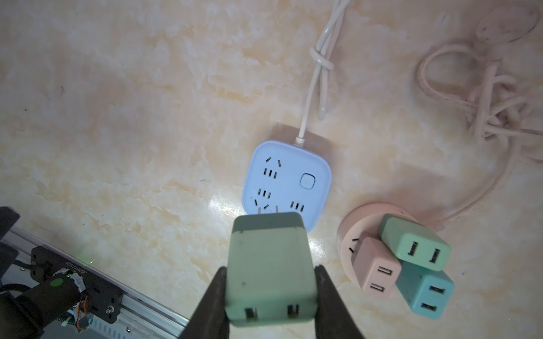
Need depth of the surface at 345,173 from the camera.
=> Estimated at 23.8 cm.
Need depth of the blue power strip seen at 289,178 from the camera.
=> Estimated at 22.2 cm.
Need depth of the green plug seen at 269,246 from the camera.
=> Estimated at 9.1 cm.
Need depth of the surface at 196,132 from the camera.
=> Estimated at 26.9 cm.
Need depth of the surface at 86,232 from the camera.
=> Estimated at 34.2 cm.
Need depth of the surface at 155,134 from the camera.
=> Estimated at 28.2 cm.
